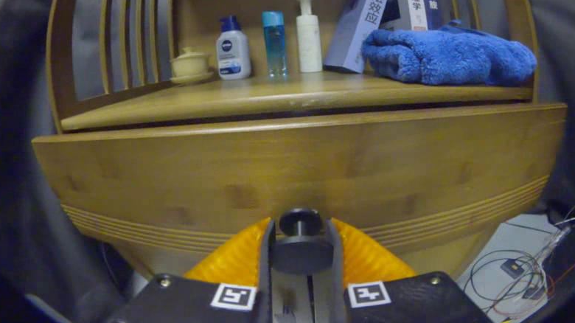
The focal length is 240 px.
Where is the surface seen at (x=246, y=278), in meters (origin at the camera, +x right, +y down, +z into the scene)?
(-0.018, 0.058, 0.092)

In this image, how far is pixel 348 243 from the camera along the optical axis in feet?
0.41

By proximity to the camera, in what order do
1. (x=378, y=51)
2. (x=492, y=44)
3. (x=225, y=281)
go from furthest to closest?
(x=378, y=51)
(x=492, y=44)
(x=225, y=281)

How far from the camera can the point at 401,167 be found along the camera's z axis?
161 millimetres

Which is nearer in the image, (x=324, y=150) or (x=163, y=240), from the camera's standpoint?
(x=324, y=150)

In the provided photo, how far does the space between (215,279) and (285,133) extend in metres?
0.11

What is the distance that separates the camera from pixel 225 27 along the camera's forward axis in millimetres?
370

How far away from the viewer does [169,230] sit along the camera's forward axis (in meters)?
0.19

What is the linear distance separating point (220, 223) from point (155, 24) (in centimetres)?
44.3

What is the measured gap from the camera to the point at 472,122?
5.73 inches

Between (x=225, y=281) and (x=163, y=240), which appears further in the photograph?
(x=163, y=240)

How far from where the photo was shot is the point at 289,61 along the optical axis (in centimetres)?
46.6

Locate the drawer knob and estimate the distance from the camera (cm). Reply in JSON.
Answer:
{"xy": [301, 251], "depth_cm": 12.9}

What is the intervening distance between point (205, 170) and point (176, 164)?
2.3cm

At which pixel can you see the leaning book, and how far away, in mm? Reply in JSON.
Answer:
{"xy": [360, 15], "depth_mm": 283}

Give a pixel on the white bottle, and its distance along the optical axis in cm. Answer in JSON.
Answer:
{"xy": [232, 50], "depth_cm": 38.4}

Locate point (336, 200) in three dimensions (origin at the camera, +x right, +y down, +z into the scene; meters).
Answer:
(0.035, 0.033, 0.172)

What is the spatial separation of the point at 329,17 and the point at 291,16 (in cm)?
8.4

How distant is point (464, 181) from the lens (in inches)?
6.58

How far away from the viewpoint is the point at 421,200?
0.571 ft
